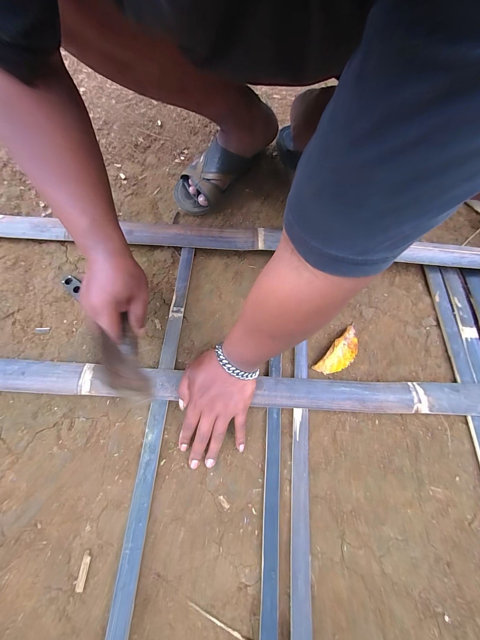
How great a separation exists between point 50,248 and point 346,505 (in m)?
0.69

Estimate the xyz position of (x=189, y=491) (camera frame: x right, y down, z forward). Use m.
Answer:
(-0.074, 0.250, 0.358)

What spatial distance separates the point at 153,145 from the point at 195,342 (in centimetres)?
51.6

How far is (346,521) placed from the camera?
13.78 inches

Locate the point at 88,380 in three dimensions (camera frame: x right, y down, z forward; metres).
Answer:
(-0.240, 0.095, 0.387)

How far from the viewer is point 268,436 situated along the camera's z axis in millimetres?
381

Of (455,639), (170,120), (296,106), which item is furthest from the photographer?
(170,120)

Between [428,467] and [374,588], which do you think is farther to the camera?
[428,467]

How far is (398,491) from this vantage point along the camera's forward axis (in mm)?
367

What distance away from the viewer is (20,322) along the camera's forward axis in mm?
445

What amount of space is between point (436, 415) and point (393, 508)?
162 millimetres

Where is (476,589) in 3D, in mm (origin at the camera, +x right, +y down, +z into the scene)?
(318, 362, 329)

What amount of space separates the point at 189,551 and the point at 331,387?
1.004 ft

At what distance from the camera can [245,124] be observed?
0.47 metres

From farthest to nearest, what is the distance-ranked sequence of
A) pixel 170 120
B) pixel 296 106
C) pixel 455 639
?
pixel 170 120
pixel 296 106
pixel 455 639

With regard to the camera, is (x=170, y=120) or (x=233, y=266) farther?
(x=170, y=120)

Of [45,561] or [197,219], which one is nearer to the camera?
[45,561]

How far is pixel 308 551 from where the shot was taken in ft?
1.08

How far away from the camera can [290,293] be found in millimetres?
199

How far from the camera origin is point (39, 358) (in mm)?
419

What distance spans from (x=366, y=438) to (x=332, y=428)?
0.06 meters

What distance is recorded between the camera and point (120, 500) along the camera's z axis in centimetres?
35.2

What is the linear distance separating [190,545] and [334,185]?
17.61 inches
